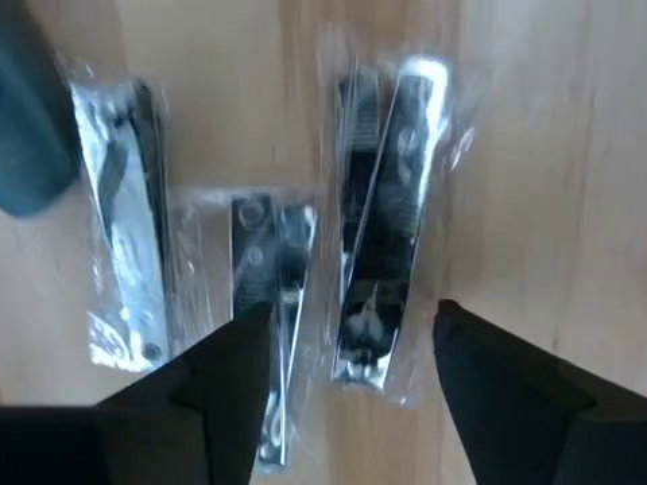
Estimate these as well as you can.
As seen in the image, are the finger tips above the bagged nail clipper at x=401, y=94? no
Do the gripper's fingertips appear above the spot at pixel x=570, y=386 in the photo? yes
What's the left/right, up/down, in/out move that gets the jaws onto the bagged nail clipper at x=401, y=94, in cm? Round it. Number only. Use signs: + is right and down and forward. (1, -5, 1)
